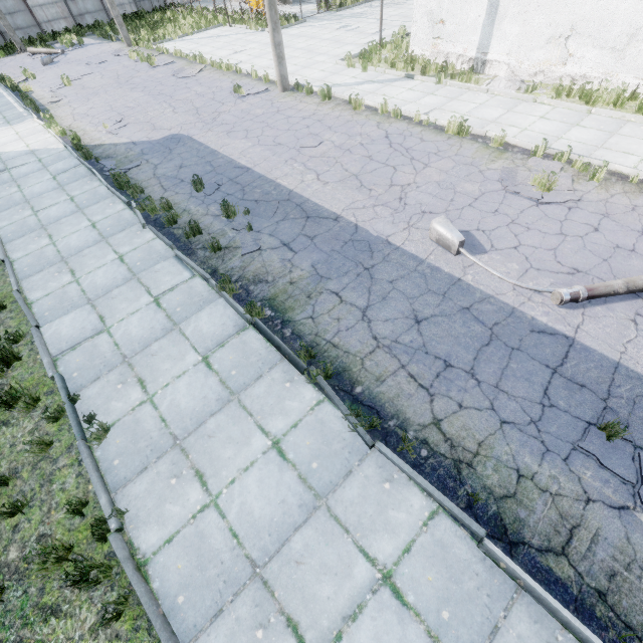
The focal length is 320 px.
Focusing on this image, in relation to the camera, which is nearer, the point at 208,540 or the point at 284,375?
the point at 208,540

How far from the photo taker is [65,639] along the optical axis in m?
3.44

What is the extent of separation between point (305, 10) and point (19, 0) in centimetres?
2332

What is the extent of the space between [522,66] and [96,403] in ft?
54.4

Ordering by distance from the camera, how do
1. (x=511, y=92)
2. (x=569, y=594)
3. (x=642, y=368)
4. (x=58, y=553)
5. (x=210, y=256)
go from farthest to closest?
(x=511, y=92) > (x=210, y=256) > (x=642, y=368) > (x=58, y=553) > (x=569, y=594)

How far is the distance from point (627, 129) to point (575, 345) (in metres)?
8.34

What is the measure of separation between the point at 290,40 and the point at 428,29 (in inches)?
382

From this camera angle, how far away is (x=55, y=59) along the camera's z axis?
72.2ft

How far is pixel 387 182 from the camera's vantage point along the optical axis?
843 cm

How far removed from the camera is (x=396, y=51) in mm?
14664

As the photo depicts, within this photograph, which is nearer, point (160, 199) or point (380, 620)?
point (380, 620)

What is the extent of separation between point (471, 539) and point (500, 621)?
690mm

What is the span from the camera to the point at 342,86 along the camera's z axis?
13281mm

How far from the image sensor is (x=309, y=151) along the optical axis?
9961 millimetres

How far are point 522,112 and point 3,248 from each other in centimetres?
1539

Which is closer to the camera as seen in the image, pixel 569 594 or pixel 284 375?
pixel 569 594

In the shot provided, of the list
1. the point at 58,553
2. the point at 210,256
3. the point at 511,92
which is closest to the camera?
the point at 58,553

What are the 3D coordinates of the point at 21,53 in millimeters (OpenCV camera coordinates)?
(-22927, -20469, 24578)

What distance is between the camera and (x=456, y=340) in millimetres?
5270

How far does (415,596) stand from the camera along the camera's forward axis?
3.39 meters

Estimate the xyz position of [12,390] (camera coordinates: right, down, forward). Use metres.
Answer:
(-5.27, 1.17, 5.48)

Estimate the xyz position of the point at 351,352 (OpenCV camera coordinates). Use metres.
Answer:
(0.49, 0.51, 5.32)

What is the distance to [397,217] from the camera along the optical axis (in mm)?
7461
